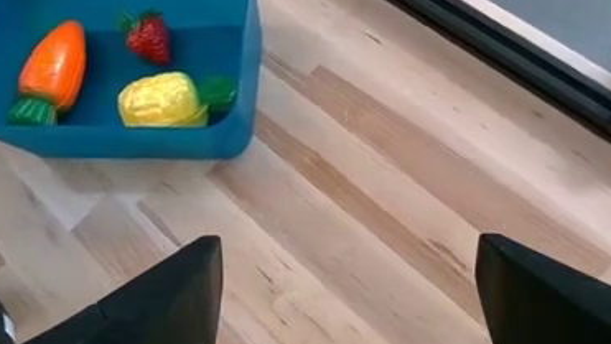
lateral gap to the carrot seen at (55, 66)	Left by 0.188 m
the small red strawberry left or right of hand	Left
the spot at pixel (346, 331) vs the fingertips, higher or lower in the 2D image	Lower
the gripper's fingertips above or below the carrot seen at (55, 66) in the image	Below
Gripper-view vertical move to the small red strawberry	Up
